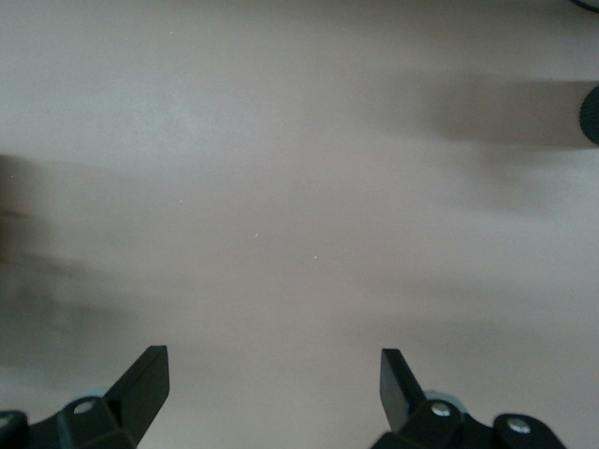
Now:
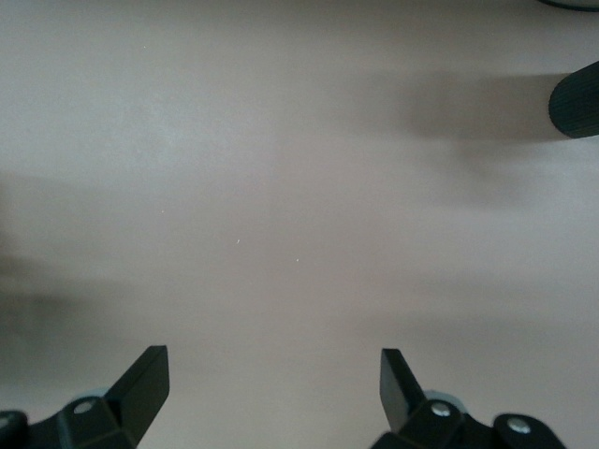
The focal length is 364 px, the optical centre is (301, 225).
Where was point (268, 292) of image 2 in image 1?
[283, 287]
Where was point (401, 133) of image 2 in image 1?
[428, 133]
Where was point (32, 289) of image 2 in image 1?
[45, 273]
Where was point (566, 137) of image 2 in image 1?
[595, 146]
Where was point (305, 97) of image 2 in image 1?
[332, 92]
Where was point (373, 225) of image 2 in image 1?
[394, 226]
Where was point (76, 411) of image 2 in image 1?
on the gripper
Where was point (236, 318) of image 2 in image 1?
[250, 312]
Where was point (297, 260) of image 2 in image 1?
[314, 257]
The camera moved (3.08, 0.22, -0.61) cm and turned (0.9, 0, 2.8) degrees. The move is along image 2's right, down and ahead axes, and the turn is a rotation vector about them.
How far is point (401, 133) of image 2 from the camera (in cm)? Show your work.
Same point in image 1: (428, 133)
Lens distortion: small
With the camera's turn undone = (428, 133) rotated by (-0.9, 0, -2.8) degrees = (423, 133)
Shift in x = 423 - 401 = 22 px
Pixels from centre = 423 - 301 = 122 px
Depth = (focal length · move right - pixels from centre · move ahead) / shift = (364 · 3.08 - 122 · (-0.61)) / 22 = (1121.12 - (-74.42)) / 22 = 1195.54 / 22 = 54.3 cm
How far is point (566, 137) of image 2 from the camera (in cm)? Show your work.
Same point in image 1: (595, 146)
Lens distortion: small
With the camera's turn undone = (595, 146) rotated by (-0.9, 0, -2.8) degrees = (590, 138)
Shift in x = 590 - 566 = 24 px
Pixels from centre = 590 - 301 = 289 px
Depth = (focal length · move right - pixels from centre · move ahead) / shift = (364 · 3.08 - 289 · (-0.61)) / 24 = (1121.12 - (-176.29)) / 24 = 1297.41 / 24 = 54.1 cm
